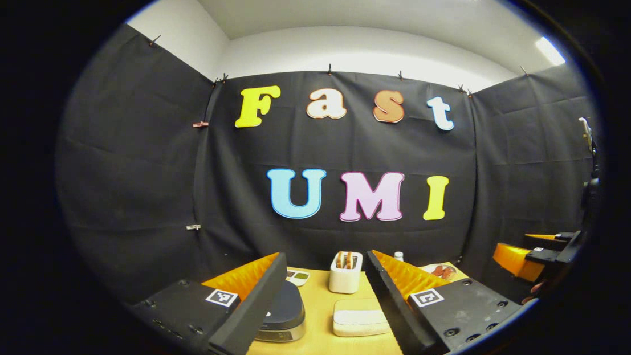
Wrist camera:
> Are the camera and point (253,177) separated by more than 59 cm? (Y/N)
Y
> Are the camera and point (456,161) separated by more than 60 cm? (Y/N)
Y
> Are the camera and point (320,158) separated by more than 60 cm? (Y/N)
Y
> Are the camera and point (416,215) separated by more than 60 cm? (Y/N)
Y
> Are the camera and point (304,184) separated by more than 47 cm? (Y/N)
Y
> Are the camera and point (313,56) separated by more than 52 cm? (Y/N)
Y
